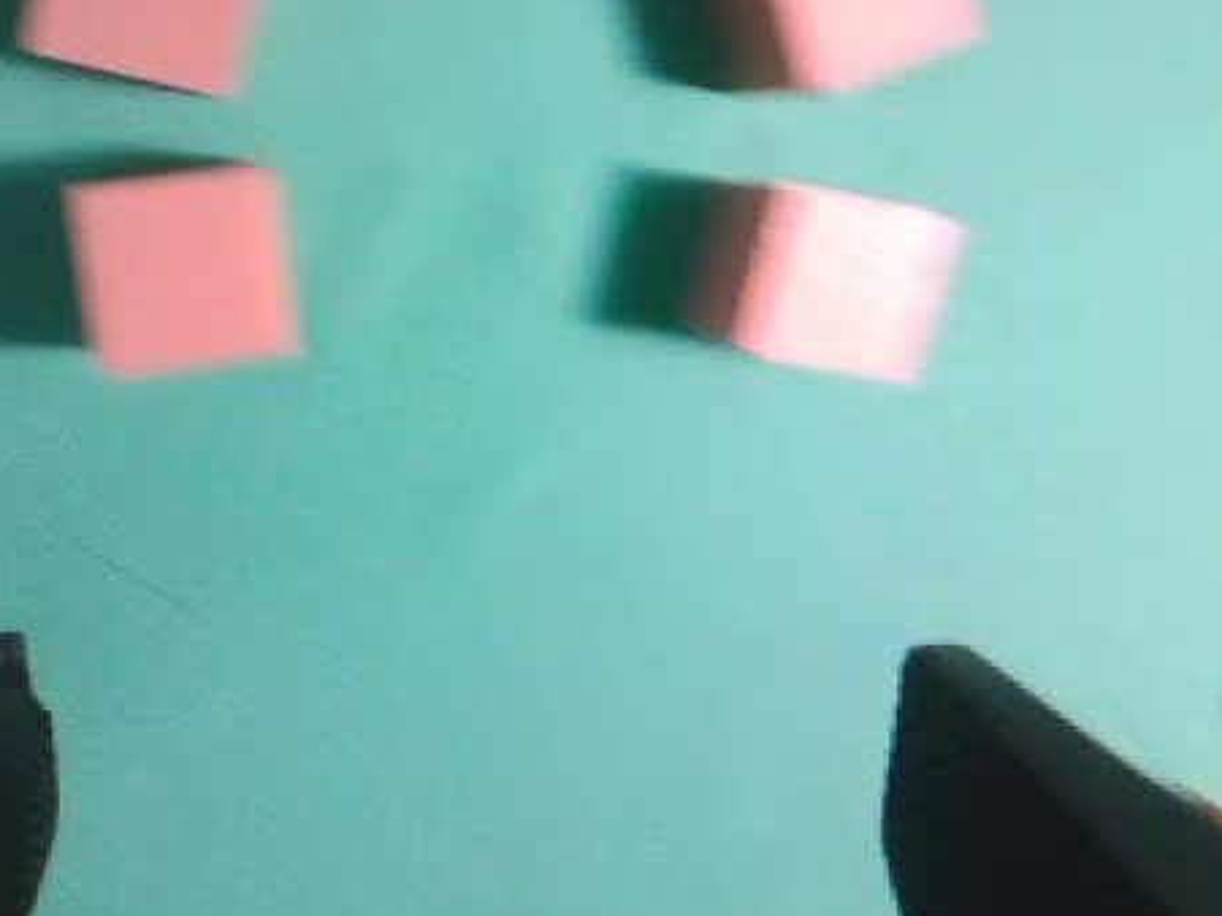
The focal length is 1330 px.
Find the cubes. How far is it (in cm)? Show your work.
Position in the image: (180, 266)
Opposite edges: (78, 282), (288, 255)
Size in the image = √((288 − 78)² + (282 − 255)²) = 212 px
Physical size ≈ 3.4 cm
Depth = focal length × physical size ÷ size in the image = 1330 × 3.4 ÷ 212 = 21.3 cm
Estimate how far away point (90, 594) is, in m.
0.254
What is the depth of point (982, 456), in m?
0.302
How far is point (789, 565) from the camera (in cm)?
29.4
